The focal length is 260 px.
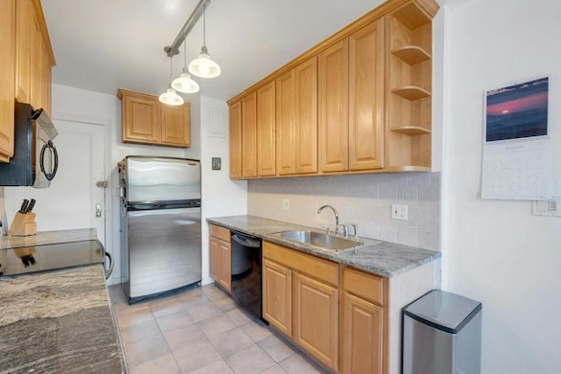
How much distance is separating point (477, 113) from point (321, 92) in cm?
109

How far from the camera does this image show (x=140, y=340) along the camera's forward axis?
218 centimetres

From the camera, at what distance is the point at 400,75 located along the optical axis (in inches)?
70.6

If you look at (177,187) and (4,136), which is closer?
(4,136)

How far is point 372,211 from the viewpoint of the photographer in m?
2.15

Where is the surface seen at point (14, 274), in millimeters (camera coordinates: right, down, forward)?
(-1212, 399, 1155)

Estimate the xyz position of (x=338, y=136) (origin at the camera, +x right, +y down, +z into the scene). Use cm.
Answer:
(46, -40, 207)

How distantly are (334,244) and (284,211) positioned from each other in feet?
3.02

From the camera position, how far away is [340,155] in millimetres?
2046

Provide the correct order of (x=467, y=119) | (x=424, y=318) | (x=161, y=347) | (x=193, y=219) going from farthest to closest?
(x=193, y=219)
(x=161, y=347)
(x=467, y=119)
(x=424, y=318)

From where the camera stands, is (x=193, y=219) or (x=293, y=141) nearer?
(x=293, y=141)

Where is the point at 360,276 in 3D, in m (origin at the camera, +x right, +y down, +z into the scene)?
(0.47, 0.53, 1.55)

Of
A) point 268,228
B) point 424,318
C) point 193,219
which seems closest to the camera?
point 424,318

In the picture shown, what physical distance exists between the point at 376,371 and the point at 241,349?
3.55 feet

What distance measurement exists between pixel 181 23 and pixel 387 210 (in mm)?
2068

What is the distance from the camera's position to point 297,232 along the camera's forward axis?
2532 mm

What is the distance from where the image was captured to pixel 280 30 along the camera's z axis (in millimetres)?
1950

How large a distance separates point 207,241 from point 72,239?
5.05 ft

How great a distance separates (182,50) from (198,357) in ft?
8.21

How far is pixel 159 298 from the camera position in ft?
9.71

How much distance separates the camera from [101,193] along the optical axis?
3.20m

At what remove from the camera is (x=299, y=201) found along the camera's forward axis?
2.89 metres
